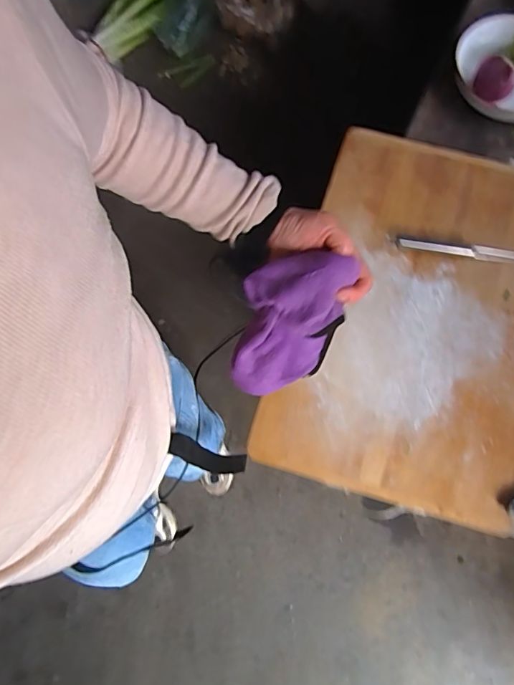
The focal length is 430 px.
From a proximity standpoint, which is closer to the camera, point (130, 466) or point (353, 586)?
point (130, 466)

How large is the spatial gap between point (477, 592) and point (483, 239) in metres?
0.999

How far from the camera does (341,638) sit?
1.091m

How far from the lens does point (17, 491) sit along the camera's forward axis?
21.9 cm

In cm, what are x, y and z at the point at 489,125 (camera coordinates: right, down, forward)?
(42.0, -38.4, 77.8)

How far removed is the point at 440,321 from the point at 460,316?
0.032 metres

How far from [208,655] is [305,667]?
0.268 metres

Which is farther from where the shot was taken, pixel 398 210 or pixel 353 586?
pixel 353 586

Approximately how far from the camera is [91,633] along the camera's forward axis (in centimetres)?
115.4

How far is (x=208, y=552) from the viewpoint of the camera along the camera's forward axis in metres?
1.203

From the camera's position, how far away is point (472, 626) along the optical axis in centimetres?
107.9

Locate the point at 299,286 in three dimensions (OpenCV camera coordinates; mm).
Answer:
(42, -51, 411)

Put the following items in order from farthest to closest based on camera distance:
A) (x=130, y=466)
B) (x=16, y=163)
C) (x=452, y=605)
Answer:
(x=452, y=605) → (x=130, y=466) → (x=16, y=163)

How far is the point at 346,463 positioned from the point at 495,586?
0.915 meters

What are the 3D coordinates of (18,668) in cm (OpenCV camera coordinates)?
(-61.6, 85.2, 109.5)

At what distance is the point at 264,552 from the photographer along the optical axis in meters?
1.181

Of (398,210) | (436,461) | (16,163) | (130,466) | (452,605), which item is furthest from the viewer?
(452,605)

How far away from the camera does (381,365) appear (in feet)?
2.071

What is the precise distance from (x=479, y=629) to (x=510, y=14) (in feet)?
4.673

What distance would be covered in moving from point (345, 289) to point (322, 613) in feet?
3.495

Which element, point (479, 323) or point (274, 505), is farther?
point (274, 505)

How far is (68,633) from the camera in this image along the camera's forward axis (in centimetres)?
114.8

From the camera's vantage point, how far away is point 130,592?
3.922ft
